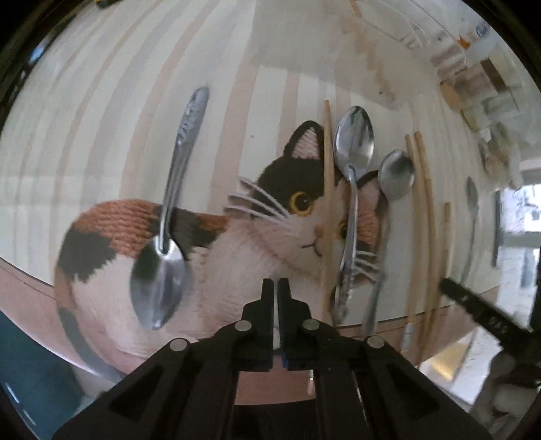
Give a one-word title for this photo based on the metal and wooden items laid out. Utensils
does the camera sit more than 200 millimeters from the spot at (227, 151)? nope
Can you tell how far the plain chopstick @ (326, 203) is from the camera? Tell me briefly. Approximately 161 millimeters.
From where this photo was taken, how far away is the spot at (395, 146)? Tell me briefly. Close to 183 millimeters.
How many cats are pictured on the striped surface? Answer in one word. One
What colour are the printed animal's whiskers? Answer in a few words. White
